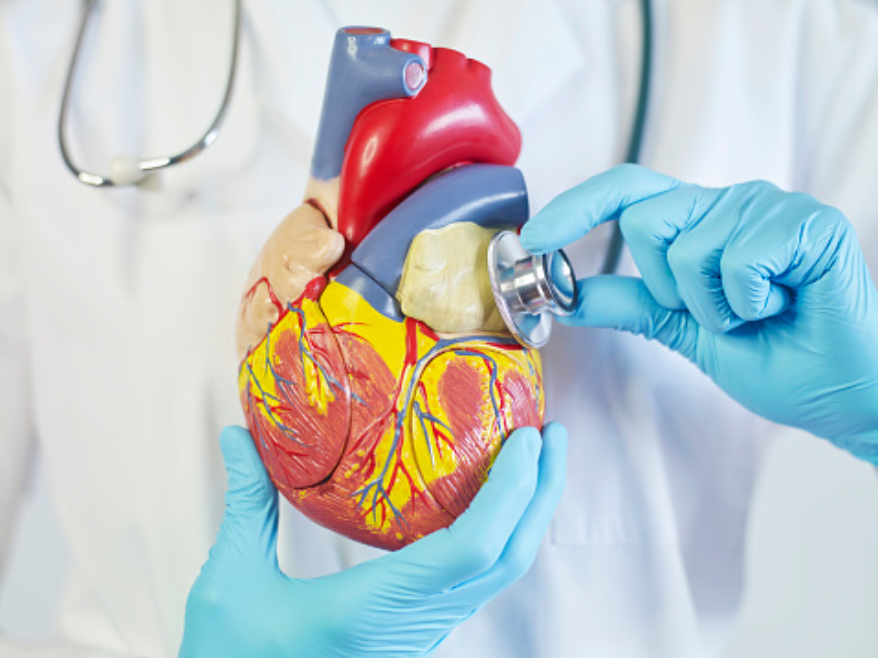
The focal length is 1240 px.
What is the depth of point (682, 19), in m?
0.580
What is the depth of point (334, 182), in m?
0.494
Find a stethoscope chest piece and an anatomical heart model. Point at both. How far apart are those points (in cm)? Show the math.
Stethoscope chest piece: pixel (530, 288), depth ≈ 47.0 cm
Anatomical heart model: pixel (389, 299), depth ≈ 47.3 cm
Offset across the image ≈ 5.4 cm
Depth offset = 47.3 - 47.0 = 0.3 cm
Total distance = √(offset across the image² + depth offset²) = √(5.4² + 0.3²) = 5.4 cm
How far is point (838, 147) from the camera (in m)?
0.565
